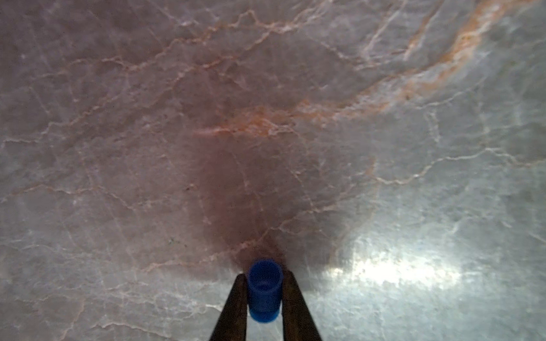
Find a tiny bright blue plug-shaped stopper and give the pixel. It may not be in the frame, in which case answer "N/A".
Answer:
column 264, row 290
